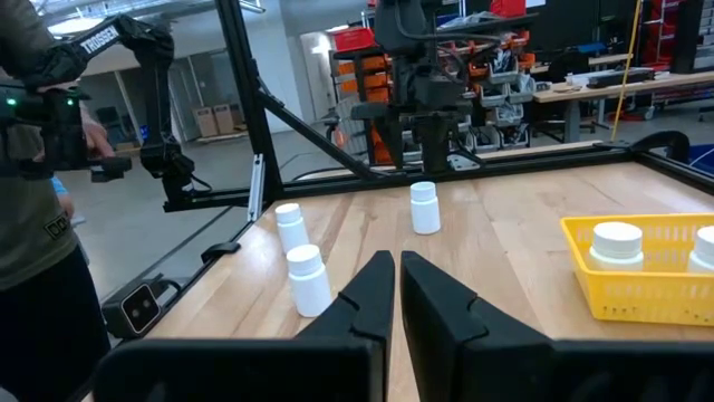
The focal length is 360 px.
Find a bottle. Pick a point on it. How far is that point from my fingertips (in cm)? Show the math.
Where the fingertips would meet: pixel (392, 264), depth ≈ 10.9 cm
Bottle: pixel (310, 295), depth ≈ 38.3 cm
Forward = object depth - fingertip depth = 38.3 - 10.9 = 27.4 cm
Right of the fingertips ≈ -6.0 cm
Down from the fingertips ≈ 8.0 cm
Straight-line distance = √(forward² + right² + down²) = √(27.4² + (-6.0)² + 8.0²) = 29.2 cm
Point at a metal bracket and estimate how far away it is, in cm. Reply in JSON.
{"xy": [259, 165], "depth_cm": 76.2}
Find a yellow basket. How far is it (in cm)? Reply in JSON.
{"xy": [658, 295], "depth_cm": 29.5}
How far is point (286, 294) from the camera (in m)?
0.45
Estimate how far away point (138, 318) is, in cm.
40.1
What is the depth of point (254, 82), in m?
0.72
